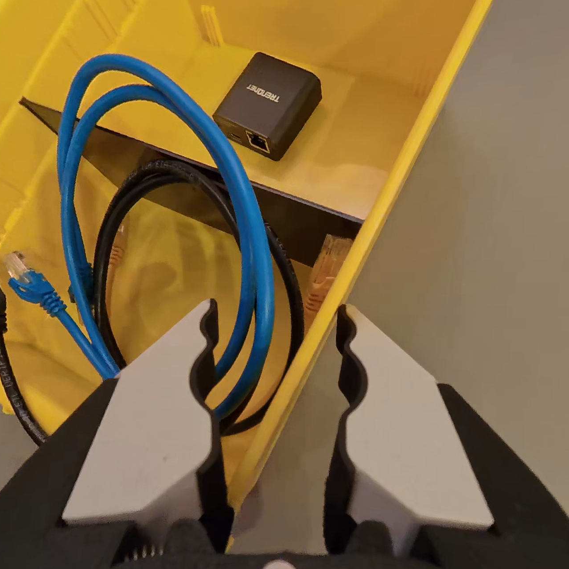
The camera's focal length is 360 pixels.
**i need the depth for the spot at column 152, row 407**
The picture puts the spot at column 152, row 407 at a depth of 79 millimetres.

**i need the depth for the spot at column 194, row 96**
The picture puts the spot at column 194, row 96 at a depth of 279 millimetres.

**i need the depth for the spot at column 432, row 302**
The picture puts the spot at column 432, row 302 at a depth of 205 millimetres.

**i need the depth for the spot at column 163, row 99**
The picture puts the spot at column 163, row 99 at a depth of 151 millimetres.

**i need the depth for the spot at column 494, row 172**
The picture puts the spot at column 494, row 172 at a depth of 225 millimetres.

